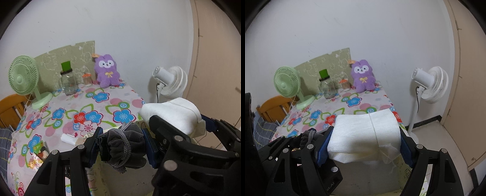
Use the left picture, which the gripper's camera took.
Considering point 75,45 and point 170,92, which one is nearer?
point 75,45

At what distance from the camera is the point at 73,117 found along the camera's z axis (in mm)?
337

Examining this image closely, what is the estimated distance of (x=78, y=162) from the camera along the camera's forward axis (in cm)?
5.2

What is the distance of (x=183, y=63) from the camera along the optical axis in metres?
0.80

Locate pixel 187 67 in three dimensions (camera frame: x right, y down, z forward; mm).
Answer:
(789, -452, 844)

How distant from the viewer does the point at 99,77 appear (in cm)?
51.4

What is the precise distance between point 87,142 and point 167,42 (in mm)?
932

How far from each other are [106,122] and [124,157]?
0.817ft

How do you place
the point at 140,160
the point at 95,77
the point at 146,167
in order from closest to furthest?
the point at 140,160, the point at 146,167, the point at 95,77

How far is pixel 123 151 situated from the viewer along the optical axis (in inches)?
3.05

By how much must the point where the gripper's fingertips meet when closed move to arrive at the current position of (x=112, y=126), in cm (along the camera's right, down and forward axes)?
(-2.9, 3.6, 17.1)

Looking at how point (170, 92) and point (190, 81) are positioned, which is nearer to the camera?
point (170, 92)

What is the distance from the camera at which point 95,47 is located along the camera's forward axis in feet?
1.64

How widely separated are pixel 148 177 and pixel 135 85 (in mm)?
712

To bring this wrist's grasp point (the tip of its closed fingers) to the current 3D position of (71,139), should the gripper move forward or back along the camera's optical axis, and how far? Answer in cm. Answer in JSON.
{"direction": "forward", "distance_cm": 10.5}

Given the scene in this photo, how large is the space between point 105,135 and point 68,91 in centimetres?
47.5

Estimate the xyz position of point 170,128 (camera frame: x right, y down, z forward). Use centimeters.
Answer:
(4.1, 1.9, 6.8)

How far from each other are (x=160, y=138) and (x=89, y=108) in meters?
0.35

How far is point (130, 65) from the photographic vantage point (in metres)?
0.66

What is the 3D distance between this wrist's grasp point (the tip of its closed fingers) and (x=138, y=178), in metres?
0.14

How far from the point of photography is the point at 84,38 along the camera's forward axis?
441mm

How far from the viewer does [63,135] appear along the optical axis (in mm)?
242

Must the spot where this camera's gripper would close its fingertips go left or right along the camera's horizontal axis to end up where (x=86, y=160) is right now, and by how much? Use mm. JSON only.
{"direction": "left", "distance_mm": 27}

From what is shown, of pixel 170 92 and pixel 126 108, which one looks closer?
pixel 126 108

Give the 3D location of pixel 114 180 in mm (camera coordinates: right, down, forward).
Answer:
(-15, 168, 156)

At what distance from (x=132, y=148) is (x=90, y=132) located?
0.23 meters

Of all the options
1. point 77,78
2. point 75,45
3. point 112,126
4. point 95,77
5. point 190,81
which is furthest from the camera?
point 190,81
